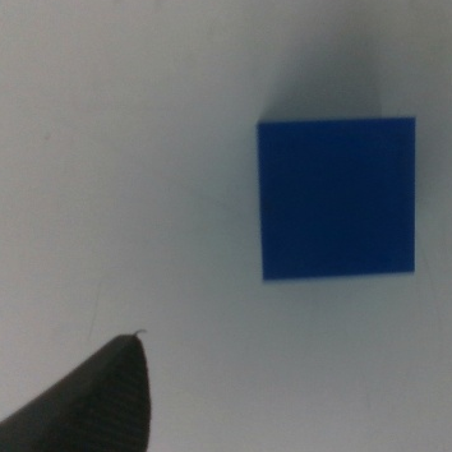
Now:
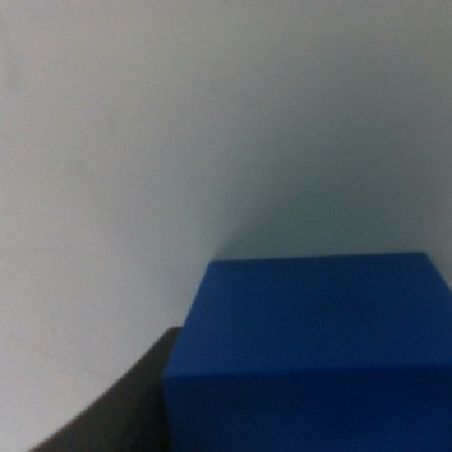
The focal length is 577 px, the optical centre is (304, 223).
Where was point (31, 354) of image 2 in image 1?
[131, 162]
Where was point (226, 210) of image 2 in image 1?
[256, 75]
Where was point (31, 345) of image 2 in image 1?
[132, 156]
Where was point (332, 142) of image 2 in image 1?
[320, 39]
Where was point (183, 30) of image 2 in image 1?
out of view
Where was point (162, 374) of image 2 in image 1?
on the gripper
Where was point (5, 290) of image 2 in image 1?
[121, 118]
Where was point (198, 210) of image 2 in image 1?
[240, 74]
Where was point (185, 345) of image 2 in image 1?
on the gripper
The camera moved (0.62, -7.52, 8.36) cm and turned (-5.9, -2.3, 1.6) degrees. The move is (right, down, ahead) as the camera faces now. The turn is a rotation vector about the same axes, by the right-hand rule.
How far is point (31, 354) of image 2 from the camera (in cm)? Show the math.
In image 1: (131, 162)
Lens distortion: small
With the camera's turn undone = (131, 162) rotated by (5.9, 2.3, -1.6) degrees = (151, 107)
Disparity in y = 107 - 354 = -247 px
Pixels from centre = 107 - 223 = -116 px
Depth = (focal length × move down - pixels from centre × move ahead) / disparity = (577 × (-7.52) - (-116) × 8.36) / (-247) = (-4339.04 - (-969.76)) / (-247) = -3369.28 / (-247) = 13.6 cm
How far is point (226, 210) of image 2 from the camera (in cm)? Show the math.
In image 1: (256, 75)
Lens distortion: small
With the camera's turn undone = (256, 75) rotated by (5.9, 2.3, -1.6) degrees = (273, 11)
Disparity in y = 11 - 210 = -199 px
Pixels from centre = 11 - 223 = -212 px
Depth = (focal length × move down - pixels from centre × move ahead) / disparity = (577 × (-7.52) - (-212) × 8.36) / (-199) = (-4339.04 - (-1772.32)) / (-199) = -2566.72 / (-199) = 12.9 cm
